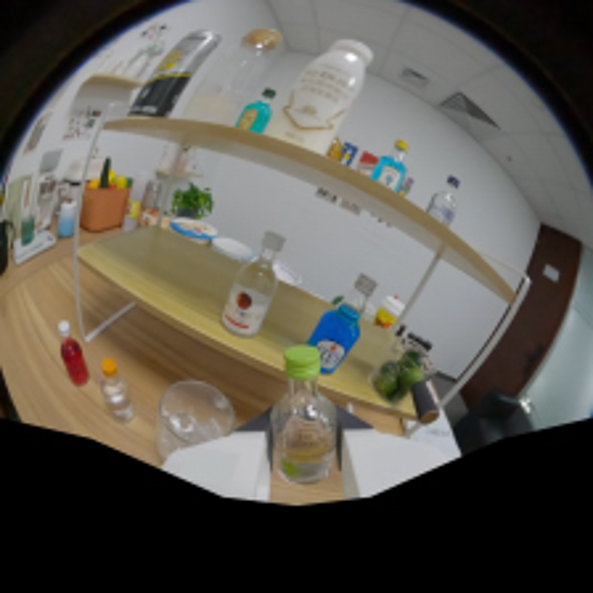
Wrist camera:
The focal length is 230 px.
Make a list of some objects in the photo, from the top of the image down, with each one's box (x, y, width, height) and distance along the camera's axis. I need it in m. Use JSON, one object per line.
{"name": "small teal bottle", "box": [236, 87, 39, 45], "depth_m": 0.219}
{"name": "small teal bottle", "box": [371, 140, 37, 53], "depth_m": 0.224}
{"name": "clear liquor bottle", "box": [426, 177, 35, 48], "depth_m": 0.229}
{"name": "green potted plant", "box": [172, 183, 42, 37], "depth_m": 1.238}
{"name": "white bottle", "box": [222, 230, 64, 106], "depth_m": 0.193}
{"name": "small teal bottle", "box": [307, 275, 69, 98], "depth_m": 0.197}
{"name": "small bottle with orange cap", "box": [101, 360, 31, 61], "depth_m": 0.170}
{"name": "clear drinking glass", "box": [156, 381, 80, 80], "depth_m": 0.193}

